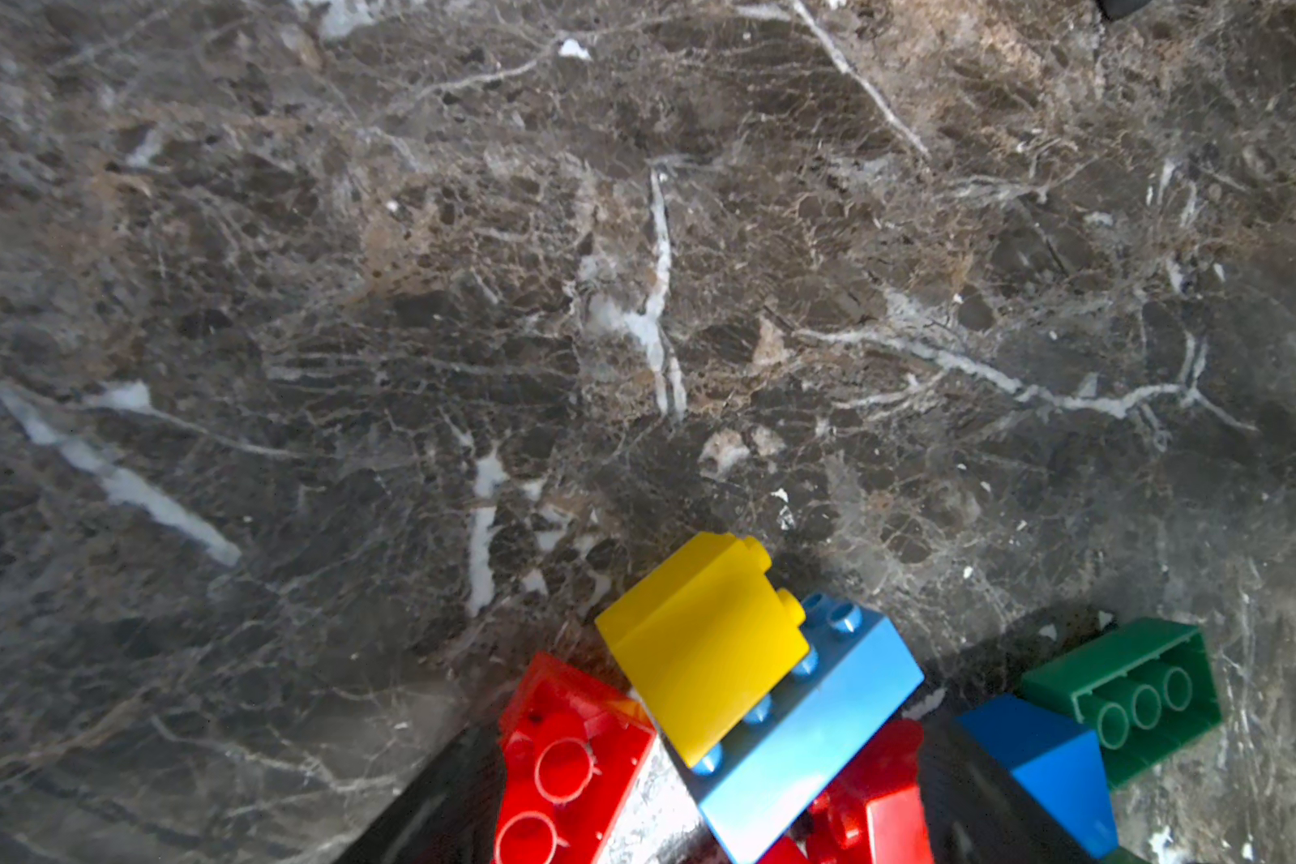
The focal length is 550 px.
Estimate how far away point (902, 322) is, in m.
0.192
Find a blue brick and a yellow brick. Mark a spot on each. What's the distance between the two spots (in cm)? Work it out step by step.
Blue brick: pixel (789, 749), depth ~ 13.1 cm
Yellow brick: pixel (703, 635), depth ~ 12.7 cm
Offset in the image plane ~ 3.5 cm
Depth offset = 13.1 - 12.7 = 0.4 cm
Distance = sqrt(offset in the image plane**2 + depth offset**2) = sqrt(3.5**2 + 0.4**2) = 3.5 cm
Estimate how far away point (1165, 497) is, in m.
0.224
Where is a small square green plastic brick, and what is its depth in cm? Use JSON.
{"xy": [1130, 685], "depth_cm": 18.2}
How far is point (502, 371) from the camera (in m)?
0.149
